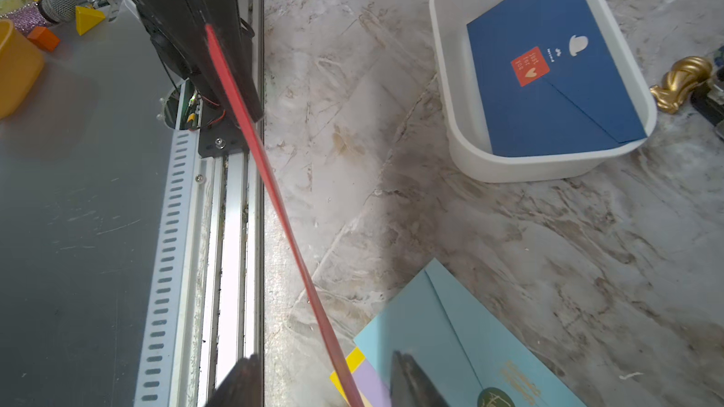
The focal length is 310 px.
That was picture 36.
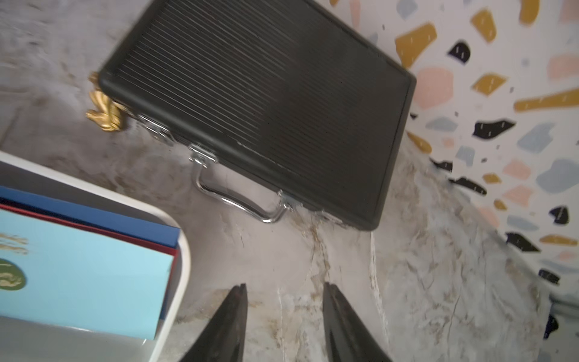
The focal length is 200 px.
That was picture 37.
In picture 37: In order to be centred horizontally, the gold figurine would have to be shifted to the right.
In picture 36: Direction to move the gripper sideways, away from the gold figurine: left.
